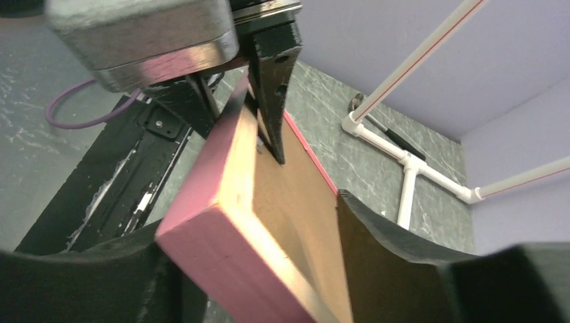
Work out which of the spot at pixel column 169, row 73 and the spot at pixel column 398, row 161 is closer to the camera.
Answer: The spot at pixel column 169, row 73.
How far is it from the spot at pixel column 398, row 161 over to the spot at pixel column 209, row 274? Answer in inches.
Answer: That's roughly 28.0 in.
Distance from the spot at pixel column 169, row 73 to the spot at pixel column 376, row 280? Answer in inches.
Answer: 3.4 in or so.
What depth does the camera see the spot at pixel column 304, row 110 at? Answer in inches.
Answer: Somewhere near 26.8 in.
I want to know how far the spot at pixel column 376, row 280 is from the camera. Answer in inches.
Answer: Close to 3.2 in.
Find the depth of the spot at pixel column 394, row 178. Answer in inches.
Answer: 27.6 in from the camera.
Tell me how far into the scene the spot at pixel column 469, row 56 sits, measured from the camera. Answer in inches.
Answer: Estimated at 26.6 in.
